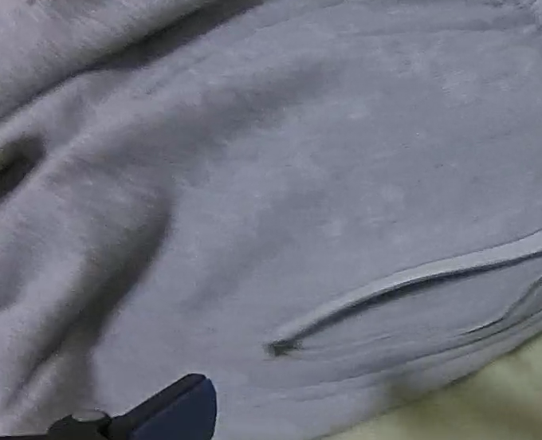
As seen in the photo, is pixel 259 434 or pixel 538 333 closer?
pixel 538 333

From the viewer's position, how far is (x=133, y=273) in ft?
0.872

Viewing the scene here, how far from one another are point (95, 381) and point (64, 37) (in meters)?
0.172

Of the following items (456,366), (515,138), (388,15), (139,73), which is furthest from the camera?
(139,73)

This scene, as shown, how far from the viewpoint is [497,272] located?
18.7cm

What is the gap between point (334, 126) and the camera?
214 mm

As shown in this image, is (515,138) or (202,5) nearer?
(515,138)

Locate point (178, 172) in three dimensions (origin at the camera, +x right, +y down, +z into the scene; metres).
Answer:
(-0.040, -0.020, 0.252)

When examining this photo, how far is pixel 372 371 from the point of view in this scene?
222 mm

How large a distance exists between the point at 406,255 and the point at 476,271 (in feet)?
0.081

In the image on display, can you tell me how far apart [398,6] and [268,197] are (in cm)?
10.5

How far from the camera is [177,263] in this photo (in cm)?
25.5

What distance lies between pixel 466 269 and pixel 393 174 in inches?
1.67

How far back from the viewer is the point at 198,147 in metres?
0.245

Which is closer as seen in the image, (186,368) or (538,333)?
(538,333)

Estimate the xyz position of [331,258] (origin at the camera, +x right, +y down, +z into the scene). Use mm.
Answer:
(22, 14, 216)

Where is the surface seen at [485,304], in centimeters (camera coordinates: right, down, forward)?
(7.2, 2.9, 19.2)

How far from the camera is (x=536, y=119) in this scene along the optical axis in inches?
7.09

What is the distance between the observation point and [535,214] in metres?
0.178

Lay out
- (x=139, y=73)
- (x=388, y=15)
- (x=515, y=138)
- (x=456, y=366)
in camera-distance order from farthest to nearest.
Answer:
(x=139, y=73), (x=388, y=15), (x=456, y=366), (x=515, y=138)

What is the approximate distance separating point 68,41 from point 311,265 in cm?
17.6

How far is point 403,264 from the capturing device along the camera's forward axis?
0.198 metres

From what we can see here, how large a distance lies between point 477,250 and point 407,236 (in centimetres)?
2.5
